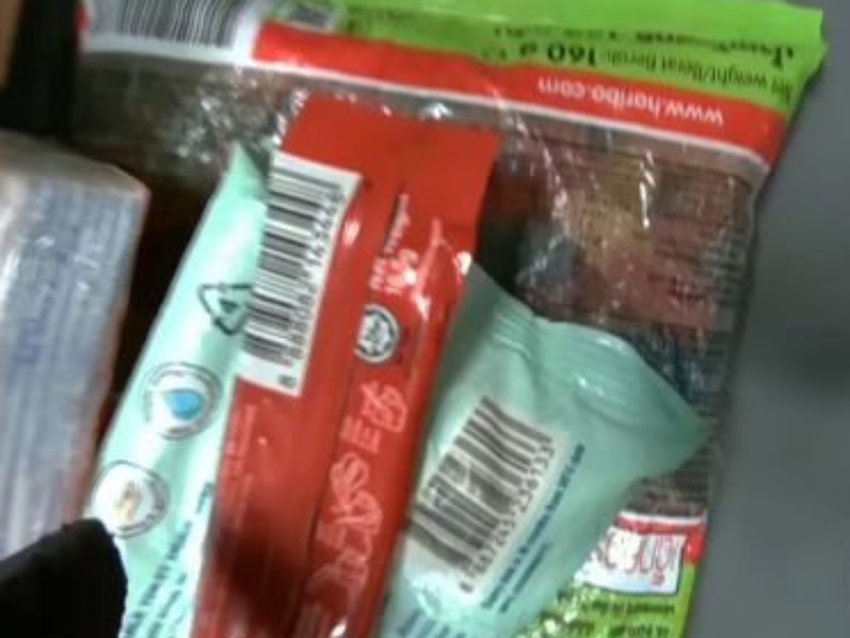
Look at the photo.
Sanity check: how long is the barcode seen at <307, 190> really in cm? 3.3
